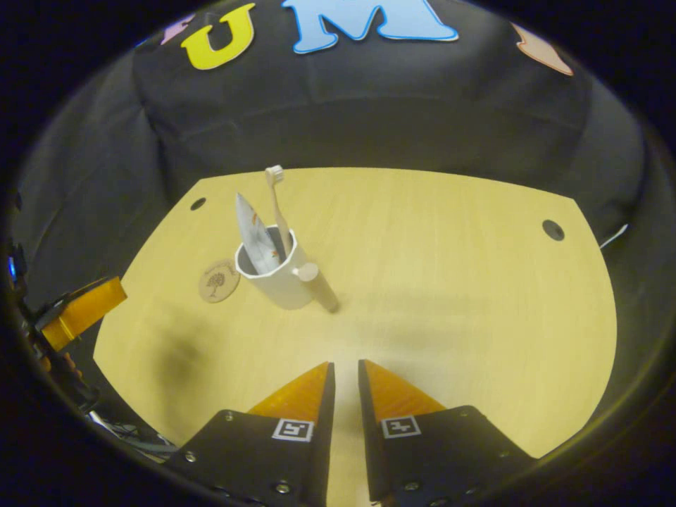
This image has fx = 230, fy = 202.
> am i right that pixel (263,327) is further from camera than pixel (398,391)
Yes
> am i right that pixel (470,169) is further from camera than pixel (216,324)
Yes
> am i right that pixel (260,119) is further from camera than pixel (281,422)
Yes
> Measure pixel (216,324) to pixel (398,391), straight line. Give it in meters. Number only.
0.318
> Tell me the distance between the camera and pixel (215,235). Give it in meters. Number only.
0.453
> Measure pixel (260,119) to pixel (281,422), straight line. Give it in meters. Number only.
0.679
